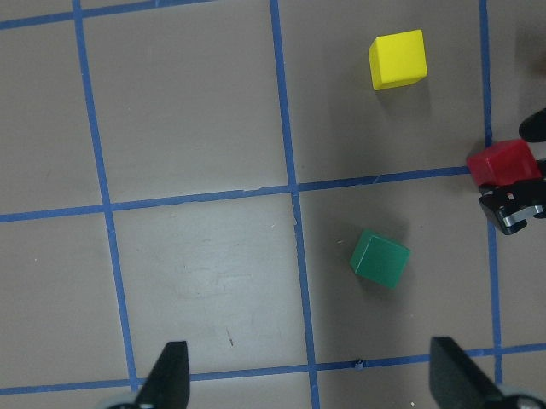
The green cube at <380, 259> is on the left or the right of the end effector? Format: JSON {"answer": "right"}
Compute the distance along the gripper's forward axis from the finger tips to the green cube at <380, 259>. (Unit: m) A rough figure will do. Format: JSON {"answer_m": 0.29}
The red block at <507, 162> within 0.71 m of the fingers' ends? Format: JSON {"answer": true}
